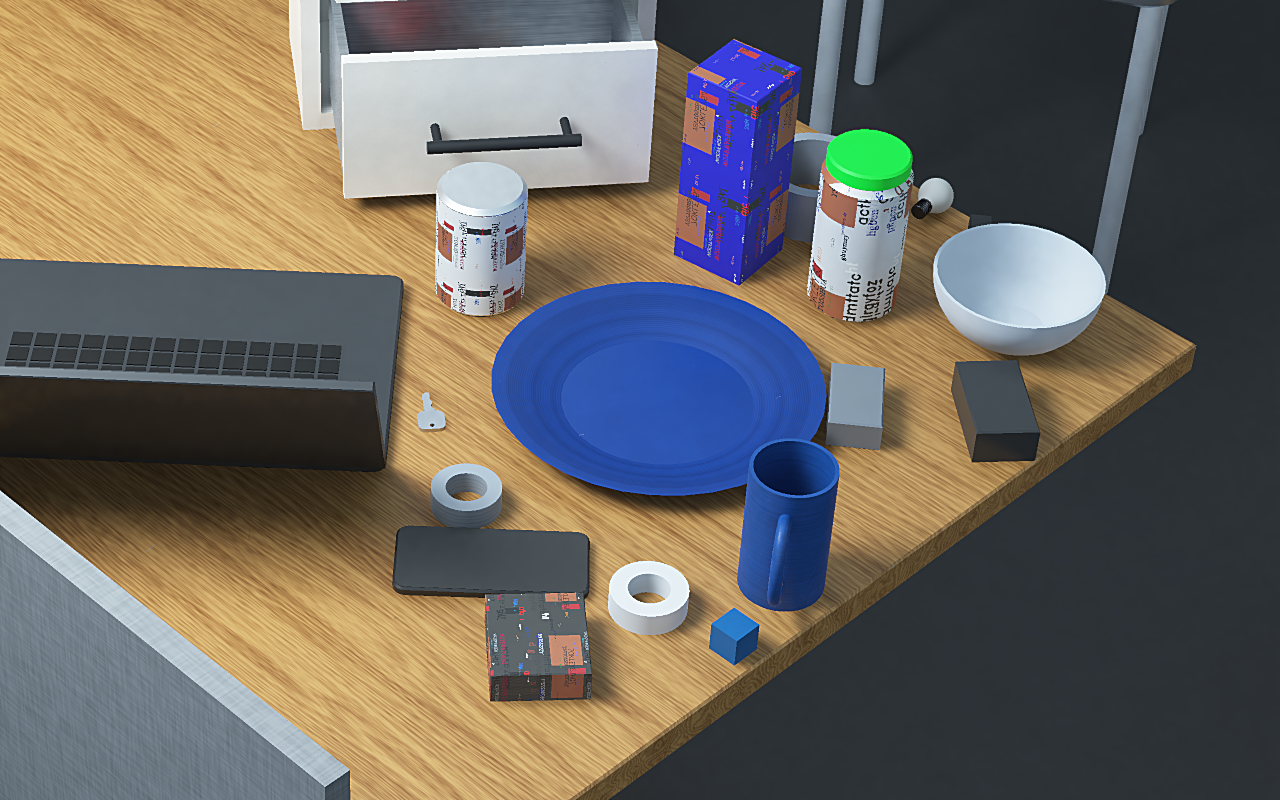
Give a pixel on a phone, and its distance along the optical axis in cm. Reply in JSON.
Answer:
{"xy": [489, 562], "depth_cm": 215.8}

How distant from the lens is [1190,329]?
144.51 inches

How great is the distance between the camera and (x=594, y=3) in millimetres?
2582

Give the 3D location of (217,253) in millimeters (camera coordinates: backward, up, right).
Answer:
(-2444, 123, -356)

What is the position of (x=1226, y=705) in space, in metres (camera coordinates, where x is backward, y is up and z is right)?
(-3.158, -0.333, 0.639)

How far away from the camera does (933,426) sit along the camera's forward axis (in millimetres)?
2322

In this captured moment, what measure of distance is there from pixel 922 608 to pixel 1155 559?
0.293 metres

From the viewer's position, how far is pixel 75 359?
7.568 feet

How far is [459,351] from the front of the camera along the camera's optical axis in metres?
2.361

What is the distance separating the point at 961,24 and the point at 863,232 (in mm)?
1909

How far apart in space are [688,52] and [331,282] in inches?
69.74

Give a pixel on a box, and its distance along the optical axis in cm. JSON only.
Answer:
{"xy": [537, 647], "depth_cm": 206.5}

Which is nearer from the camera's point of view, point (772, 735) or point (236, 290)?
point (236, 290)

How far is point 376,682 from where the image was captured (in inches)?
81.40

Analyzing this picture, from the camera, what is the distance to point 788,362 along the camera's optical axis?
2.348 meters

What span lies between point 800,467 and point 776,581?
0.336 ft

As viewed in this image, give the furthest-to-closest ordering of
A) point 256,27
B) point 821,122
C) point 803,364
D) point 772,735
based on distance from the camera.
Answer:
point 821,122, point 772,735, point 256,27, point 803,364

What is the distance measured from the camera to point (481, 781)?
2000 millimetres

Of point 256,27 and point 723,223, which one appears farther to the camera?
point 256,27
